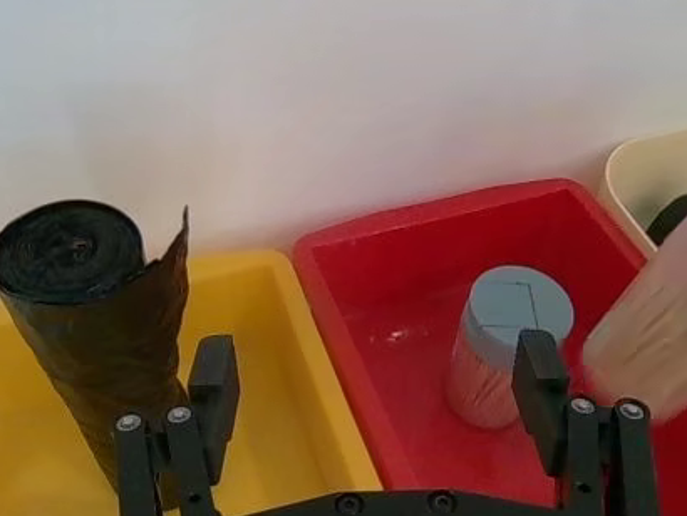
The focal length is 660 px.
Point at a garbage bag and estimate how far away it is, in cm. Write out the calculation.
Position in the image: (96, 330)
Endpoints: (42, 367), (188, 279)
Size in the image = √((188 − 42)² + (367 − 279)²) = 170 px
Physical size ≈ 5.7 cm
Distance = focal length × physical size / size in the image = 660 × 5.7 / 170 = 22.1 cm
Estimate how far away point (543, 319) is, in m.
0.31
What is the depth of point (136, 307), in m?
0.21
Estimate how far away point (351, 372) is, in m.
0.30
